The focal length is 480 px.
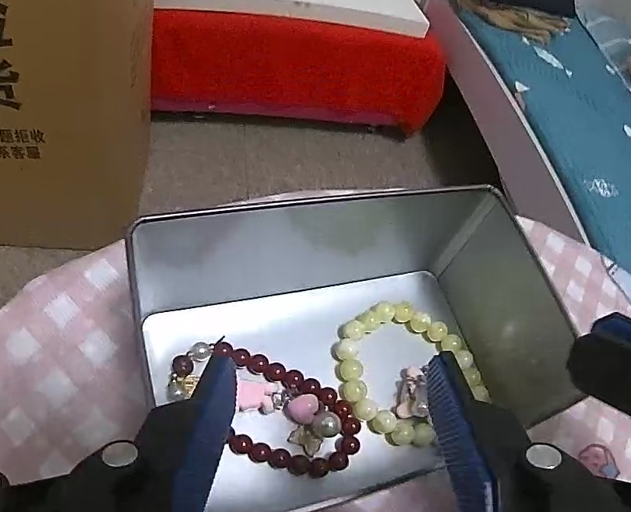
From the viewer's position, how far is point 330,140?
1.36 m

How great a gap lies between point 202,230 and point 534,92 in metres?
1.05

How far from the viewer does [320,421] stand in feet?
0.60

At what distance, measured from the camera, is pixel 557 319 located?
16.3 cm

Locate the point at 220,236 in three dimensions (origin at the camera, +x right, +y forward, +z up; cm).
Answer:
(-3.2, 16.1, 0.7)

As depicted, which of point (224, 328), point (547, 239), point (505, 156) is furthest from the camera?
point (505, 156)

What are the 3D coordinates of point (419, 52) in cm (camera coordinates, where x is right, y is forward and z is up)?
(26.2, 112.9, 51.8)

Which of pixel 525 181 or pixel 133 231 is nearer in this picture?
pixel 133 231

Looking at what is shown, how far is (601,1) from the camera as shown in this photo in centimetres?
135.2

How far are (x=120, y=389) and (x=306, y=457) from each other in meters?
0.08

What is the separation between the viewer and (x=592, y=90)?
1092mm

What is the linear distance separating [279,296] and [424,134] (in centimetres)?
137.2

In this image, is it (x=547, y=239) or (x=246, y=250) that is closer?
(x=246, y=250)

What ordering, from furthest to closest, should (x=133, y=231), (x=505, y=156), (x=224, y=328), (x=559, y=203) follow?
(x=505, y=156) → (x=559, y=203) → (x=224, y=328) → (x=133, y=231)

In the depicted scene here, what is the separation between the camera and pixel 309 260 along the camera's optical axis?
19.5 centimetres

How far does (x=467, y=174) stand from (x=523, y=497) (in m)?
1.45

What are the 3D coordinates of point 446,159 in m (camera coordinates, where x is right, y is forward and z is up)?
(0.406, 1.435, 0.300)

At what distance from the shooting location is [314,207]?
0.16m

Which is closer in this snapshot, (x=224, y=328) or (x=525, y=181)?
(x=224, y=328)

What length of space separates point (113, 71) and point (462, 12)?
96.1 cm

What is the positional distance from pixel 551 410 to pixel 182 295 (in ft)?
0.48

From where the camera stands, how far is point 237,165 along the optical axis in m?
1.23

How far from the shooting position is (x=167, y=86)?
1104 millimetres
